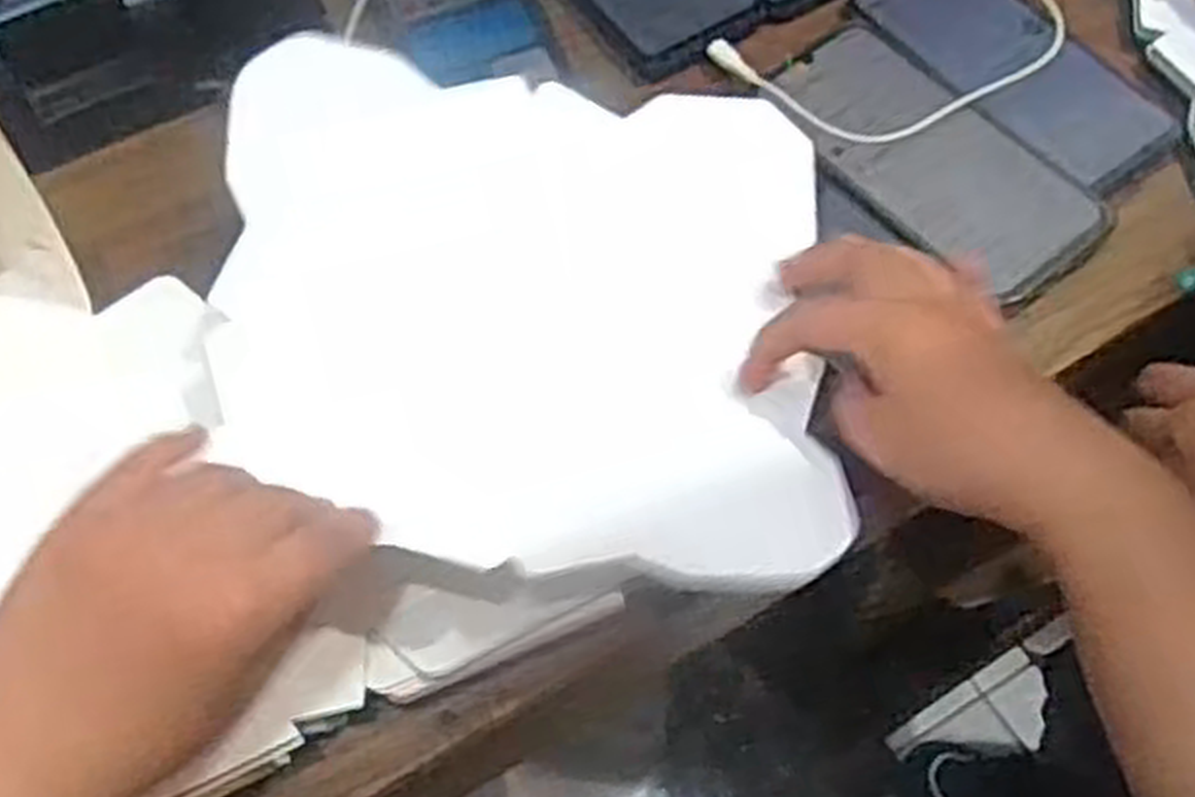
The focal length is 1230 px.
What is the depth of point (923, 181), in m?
0.561
